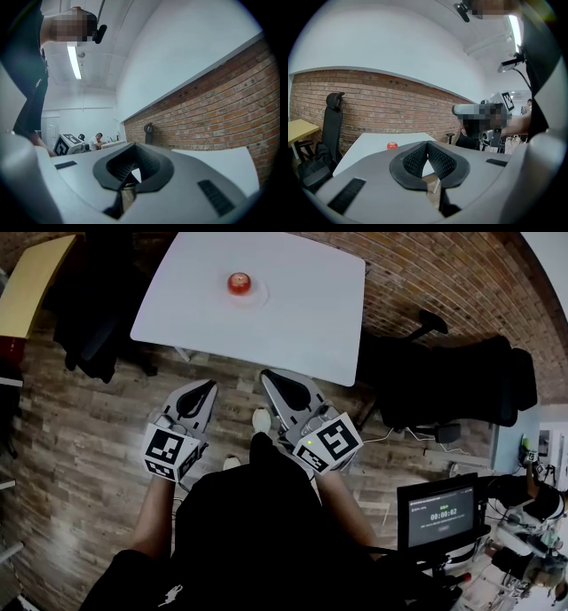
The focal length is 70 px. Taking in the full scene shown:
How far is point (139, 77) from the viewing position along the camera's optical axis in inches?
45.84

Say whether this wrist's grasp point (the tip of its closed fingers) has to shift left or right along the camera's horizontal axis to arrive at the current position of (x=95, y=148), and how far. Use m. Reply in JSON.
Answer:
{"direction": "left", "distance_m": 1.304}

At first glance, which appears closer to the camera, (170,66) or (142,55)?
(170,66)

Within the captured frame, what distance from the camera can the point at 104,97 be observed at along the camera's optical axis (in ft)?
8.707

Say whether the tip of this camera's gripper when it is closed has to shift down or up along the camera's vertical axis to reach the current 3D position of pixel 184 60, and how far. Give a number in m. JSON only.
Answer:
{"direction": "up", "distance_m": 0.545}

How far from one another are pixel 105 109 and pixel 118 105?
551 millimetres

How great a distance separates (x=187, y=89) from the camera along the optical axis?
0.613 m

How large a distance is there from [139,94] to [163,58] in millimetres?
700

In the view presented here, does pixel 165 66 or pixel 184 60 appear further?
pixel 165 66

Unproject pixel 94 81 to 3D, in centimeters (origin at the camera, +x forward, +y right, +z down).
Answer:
(229.7, -186.2, -122.2)

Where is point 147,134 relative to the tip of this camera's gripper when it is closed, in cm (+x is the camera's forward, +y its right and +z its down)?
(97.0, 14.8, 34.4)

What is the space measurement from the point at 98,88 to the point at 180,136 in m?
3.296

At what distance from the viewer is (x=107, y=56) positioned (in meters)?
1.498

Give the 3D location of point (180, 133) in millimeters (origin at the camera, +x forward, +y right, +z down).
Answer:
(704, 493, 268)

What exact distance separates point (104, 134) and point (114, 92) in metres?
1.880

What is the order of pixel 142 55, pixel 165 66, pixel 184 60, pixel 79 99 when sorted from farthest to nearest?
pixel 79 99 → pixel 142 55 → pixel 165 66 → pixel 184 60

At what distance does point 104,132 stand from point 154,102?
220.4 cm

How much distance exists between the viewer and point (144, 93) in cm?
107.0

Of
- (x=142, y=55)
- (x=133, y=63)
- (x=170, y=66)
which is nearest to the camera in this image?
(x=170, y=66)

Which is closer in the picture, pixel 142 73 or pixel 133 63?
pixel 142 73

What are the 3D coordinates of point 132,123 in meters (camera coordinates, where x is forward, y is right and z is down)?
(1.913, -0.204, 0.355)

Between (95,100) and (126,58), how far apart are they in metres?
1.986

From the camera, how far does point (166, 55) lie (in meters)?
0.626

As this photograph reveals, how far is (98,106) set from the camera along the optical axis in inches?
95.46

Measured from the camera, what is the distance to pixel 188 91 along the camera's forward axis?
1.990ft

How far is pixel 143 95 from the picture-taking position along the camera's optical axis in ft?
3.570

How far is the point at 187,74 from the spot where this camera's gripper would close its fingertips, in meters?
0.695
